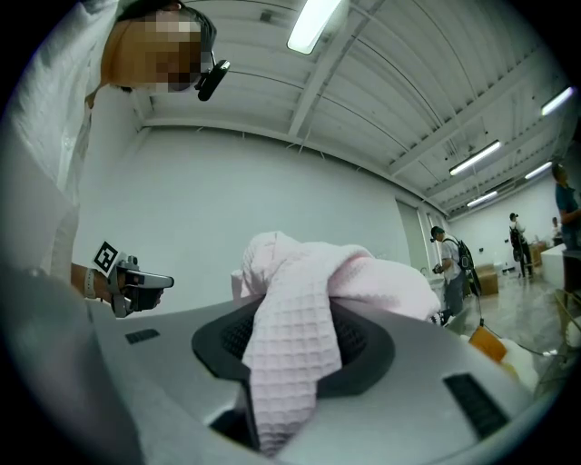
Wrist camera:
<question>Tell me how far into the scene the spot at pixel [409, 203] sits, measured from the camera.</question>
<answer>Approximately 2.64 m</answer>
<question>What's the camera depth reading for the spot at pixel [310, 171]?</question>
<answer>Approximately 1.64 m</answer>
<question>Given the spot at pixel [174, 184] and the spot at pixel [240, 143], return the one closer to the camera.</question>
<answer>The spot at pixel [174, 184]</answer>
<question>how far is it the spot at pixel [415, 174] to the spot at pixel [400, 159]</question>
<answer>Approximately 0.77 m</answer>
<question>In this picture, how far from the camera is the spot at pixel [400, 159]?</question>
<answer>Approximately 1.81 m</answer>
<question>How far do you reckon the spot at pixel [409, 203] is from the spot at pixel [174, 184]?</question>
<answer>Approximately 4.23 m</answer>
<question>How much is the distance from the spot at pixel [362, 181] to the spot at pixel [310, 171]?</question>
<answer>Approximately 0.95 m</answer>
